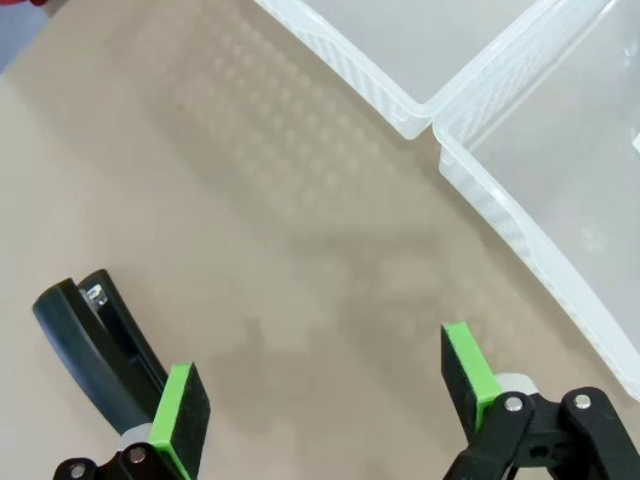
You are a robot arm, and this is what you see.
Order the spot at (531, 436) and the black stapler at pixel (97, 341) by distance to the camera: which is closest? The spot at (531, 436)
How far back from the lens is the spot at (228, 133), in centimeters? 26.0 centimeters
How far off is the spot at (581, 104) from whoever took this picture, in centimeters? 23.3 centimeters
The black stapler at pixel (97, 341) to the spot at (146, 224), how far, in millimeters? 82 millimeters
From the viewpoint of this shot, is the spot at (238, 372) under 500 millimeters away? Yep
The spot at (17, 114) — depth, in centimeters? 28.4 centimeters
